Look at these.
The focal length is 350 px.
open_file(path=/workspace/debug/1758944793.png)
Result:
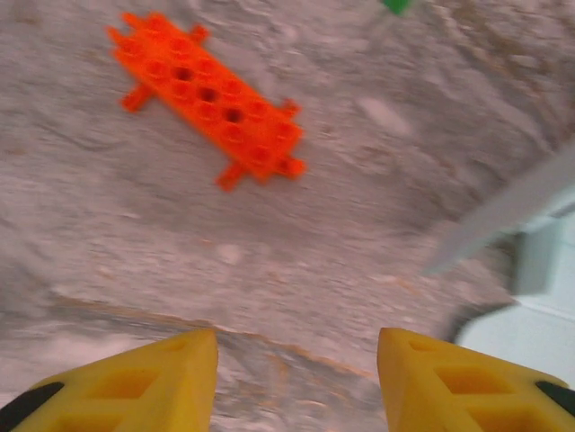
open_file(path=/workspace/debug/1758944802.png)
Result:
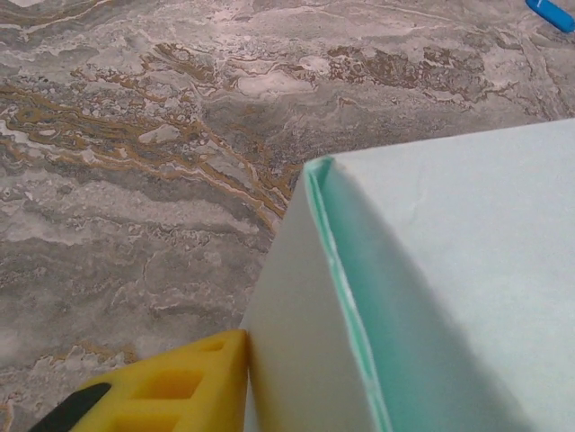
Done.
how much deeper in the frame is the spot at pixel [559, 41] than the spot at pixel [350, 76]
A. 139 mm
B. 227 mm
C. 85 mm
C.
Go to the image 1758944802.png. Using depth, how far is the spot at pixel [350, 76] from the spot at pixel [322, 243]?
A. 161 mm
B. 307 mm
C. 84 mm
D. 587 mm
A.
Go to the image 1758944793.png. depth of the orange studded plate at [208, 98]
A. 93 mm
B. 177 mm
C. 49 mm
B.
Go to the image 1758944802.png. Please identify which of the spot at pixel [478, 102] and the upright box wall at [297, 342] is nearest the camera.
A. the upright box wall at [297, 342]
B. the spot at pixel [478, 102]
A.
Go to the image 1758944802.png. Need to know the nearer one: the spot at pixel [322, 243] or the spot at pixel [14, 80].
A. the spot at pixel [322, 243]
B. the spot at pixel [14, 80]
A.
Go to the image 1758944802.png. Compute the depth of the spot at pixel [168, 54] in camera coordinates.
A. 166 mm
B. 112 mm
A.
